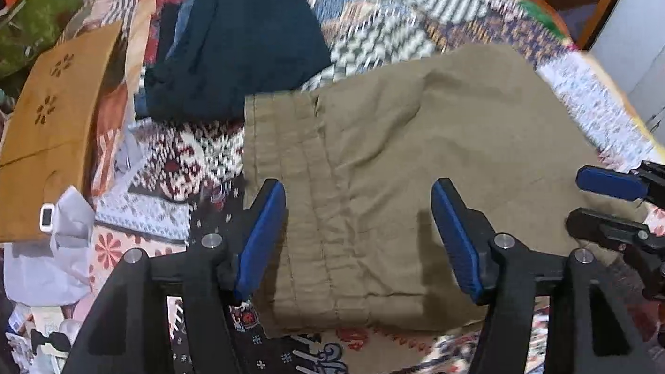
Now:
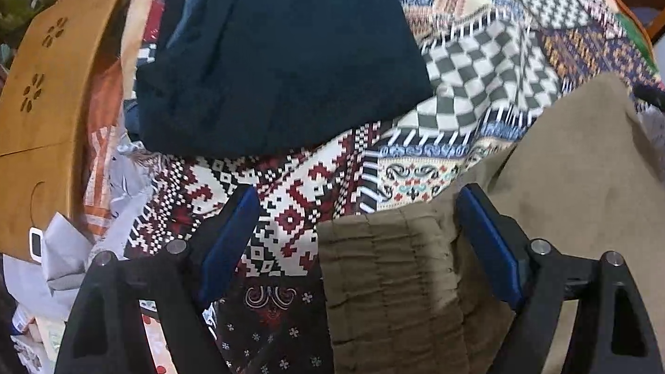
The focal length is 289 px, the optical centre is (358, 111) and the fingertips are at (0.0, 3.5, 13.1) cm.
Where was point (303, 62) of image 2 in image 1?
[253, 59]
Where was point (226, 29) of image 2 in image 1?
[205, 42]
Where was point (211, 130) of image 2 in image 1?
[194, 102]
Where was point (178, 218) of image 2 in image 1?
[170, 168]
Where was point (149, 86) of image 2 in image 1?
[154, 78]
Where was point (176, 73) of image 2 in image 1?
[172, 70]
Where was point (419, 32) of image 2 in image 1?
[329, 36]
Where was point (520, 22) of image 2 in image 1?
[404, 16]
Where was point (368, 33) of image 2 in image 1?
[295, 40]
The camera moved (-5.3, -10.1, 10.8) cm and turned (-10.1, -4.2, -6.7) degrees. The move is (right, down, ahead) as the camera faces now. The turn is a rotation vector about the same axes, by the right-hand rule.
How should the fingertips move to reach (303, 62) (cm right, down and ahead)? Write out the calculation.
In image 1: (253, 59)
Lens distortion: too large to triangulate
Depth by eye ≈ 23.6 cm
Right of the camera ≈ -4.7 cm
Down from the camera ≈ -4.1 cm
Offset = (right, down, depth) − fingertips = (-4.7, -4.1, 23.6) − (0.0, 3.5, 13.1) = (-4.7, -7.6, 10.5) cm
Would closing now pinch that exact spot? no
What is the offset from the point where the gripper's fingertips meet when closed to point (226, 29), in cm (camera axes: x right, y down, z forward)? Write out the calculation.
In image 1: (205, 42)
Lens distortion: too large to triangulate
Depth by eye ≈ 22.6 cm
Right of the camera ≈ -11.6 cm
Down from the camera ≈ -7.2 cm
Offset = (right, down, depth) − fingertips = (-11.6, -7.2, 22.6) − (0.0, 3.5, 13.1) = (-11.6, -10.7, 9.5) cm
Would closing now pinch that exact spot? no
